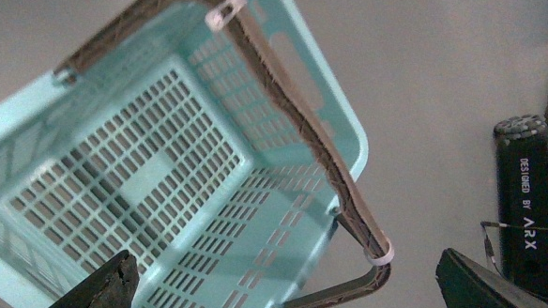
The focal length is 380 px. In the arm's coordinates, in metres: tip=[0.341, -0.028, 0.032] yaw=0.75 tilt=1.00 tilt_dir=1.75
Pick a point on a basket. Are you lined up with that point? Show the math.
Basket: at (344, 138)
Going straight down, the gripper lands at: (35, 274)
Error right in the image ≈ 0.316 m
Error up in the image ≈ 0.185 m
Image right, in the arm's axes = (cos(yaw), sin(yaw)) = (cos(0.75), sin(0.75)) = (0.732, 0.682)
Image up, in the arm's axes = (-sin(yaw), cos(yaw)) = (-0.682, 0.732)
Move = error right · image right + error up · image up = 0.316 · (0.732, 0.682) + 0.185 · (-0.682, 0.732) = (0.105, 0.351) m
Target = tip + move = (0.341, -0.028) + (0.105, 0.351) = (0.446, 0.323) m
Distance to move = √(0.105² + 0.351²) = 0.366 m
Lined up (within 0.02 m)? 0.366 ≥ 0.02, so no
